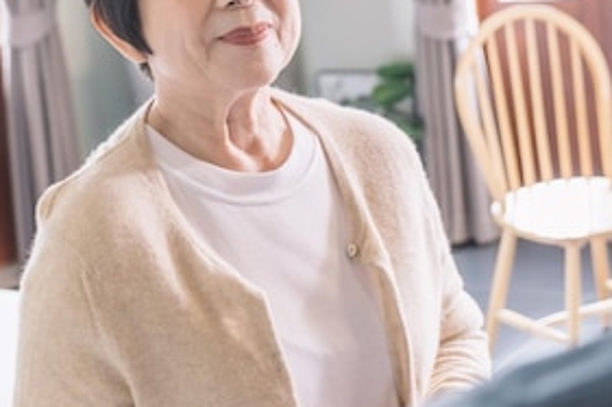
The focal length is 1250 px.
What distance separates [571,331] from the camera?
10.4 feet

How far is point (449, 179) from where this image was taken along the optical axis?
4.53 metres

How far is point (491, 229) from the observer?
458cm

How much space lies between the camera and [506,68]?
453 cm

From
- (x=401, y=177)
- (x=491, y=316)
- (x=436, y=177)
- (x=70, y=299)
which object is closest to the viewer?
(x=70, y=299)

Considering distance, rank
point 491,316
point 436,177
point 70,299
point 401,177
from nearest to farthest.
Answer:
point 70,299 < point 401,177 < point 491,316 < point 436,177

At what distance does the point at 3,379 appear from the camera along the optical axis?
2240 millimetres

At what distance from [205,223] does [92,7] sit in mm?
240

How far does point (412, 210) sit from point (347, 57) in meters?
3.69

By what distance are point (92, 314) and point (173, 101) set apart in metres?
0.25

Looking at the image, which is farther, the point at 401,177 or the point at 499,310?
the point at 499,310

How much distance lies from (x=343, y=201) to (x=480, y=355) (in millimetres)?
251

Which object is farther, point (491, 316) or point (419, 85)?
point (419, 85)

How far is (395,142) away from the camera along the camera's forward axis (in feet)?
4.22

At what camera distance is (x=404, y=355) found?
1.17 meters

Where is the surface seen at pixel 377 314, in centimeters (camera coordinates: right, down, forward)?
(7, 10, 118)

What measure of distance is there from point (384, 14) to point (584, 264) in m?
1.23

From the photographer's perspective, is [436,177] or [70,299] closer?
[70,299]

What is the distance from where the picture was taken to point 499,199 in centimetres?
329

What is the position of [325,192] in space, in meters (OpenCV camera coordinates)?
(0.02, -0.01, 1.21)

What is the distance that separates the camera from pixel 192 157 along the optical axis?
45.8 inches

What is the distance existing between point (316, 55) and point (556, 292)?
1.52 meters

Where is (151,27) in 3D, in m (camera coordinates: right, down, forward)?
(-0.14, -0.16, 1.14)
